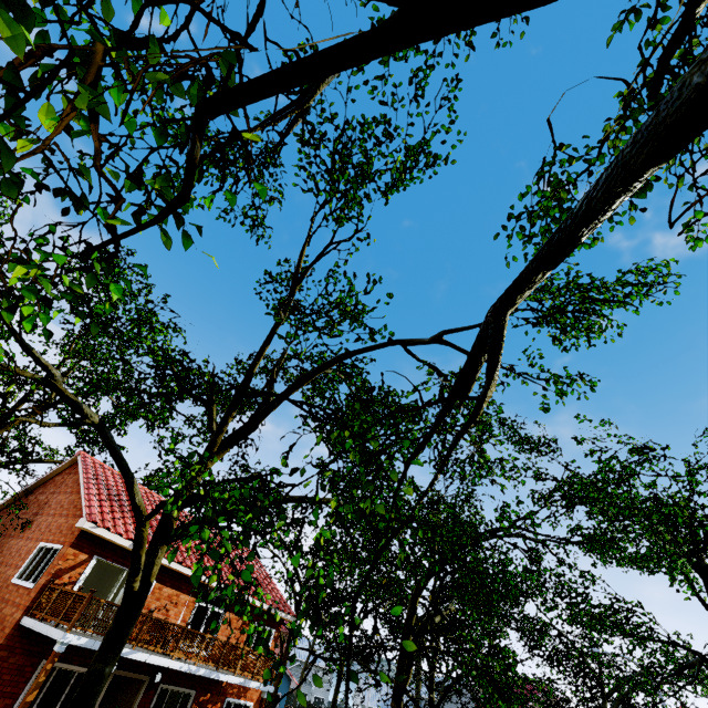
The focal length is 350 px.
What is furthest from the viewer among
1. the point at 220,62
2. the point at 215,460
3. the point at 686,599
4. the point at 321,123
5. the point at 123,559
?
the point at 123,559

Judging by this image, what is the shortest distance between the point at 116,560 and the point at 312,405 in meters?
11.5

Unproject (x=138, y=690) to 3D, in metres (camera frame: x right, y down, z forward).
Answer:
(-8.71, 13.64, 14.34)

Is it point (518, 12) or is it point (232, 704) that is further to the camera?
point (232, 704)

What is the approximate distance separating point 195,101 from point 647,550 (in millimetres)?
14505

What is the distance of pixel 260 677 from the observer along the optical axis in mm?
15336

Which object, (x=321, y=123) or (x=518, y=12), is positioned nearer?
(x=518, y=12)

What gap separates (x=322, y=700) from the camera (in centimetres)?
5956

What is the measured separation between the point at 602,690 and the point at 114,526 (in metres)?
32.9

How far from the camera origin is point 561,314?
31.2 ft

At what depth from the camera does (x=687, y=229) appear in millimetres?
5000

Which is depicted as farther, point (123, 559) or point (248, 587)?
point (123, 559)

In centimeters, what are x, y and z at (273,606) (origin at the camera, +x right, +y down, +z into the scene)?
(-440, 1388, 1944)

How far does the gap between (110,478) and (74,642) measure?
8.37m

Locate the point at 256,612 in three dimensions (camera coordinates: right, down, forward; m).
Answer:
(-1.55, 4.10, 5.62)

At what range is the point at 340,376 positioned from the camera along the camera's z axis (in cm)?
1130

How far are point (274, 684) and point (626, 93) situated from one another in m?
35.1

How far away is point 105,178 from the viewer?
1.93m

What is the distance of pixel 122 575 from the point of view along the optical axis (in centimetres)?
1427

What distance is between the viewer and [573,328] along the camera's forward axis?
8938 mm

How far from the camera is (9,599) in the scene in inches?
496

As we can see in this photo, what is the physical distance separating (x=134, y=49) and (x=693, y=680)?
21604 mm

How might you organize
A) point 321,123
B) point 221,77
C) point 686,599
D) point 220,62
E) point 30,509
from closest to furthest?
point 220,62 → point 221,77 → point 321,123 → point 686,599 → point 30,509
